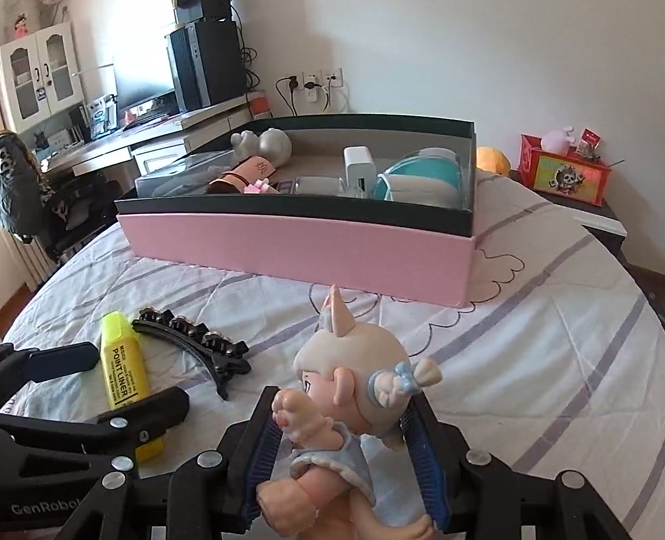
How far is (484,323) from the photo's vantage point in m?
0.163

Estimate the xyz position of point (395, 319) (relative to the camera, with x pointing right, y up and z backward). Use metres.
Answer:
(0.034, -0.026, -0.174)

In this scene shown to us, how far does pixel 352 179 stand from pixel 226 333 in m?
0.156

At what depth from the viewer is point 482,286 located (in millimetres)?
187

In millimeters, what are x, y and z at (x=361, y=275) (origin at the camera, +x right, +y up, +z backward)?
(17, -3, -190)

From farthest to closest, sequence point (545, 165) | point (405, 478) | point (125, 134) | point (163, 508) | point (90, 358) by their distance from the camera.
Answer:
point (125, 134)
point (545, 165)
point (90, 358)
point (405, 478)
point (163, 508)

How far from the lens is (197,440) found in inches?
4.97

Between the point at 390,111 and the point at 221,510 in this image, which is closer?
the point at 221,510

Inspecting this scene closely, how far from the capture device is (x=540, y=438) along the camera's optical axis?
0.106 metres

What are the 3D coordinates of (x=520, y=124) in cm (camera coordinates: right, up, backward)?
(71.6, 59.3, -105.9)

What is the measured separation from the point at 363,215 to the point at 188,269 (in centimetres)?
14.6

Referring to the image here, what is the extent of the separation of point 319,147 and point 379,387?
360mm

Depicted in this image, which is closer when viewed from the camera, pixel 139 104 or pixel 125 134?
pixel 125 134

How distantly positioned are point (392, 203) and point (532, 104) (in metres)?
1.269

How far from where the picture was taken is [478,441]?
0.111 metres

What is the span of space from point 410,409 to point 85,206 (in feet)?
6.358

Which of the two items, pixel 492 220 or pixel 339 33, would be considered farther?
pixel 339 33

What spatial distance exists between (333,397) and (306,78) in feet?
4.736

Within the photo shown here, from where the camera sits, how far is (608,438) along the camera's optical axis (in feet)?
0.313

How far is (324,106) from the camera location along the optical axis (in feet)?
4.226

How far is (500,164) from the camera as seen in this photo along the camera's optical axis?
955 millimetres

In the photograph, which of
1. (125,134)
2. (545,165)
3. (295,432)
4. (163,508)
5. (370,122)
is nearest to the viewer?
(163,508)

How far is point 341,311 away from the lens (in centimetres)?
10.1
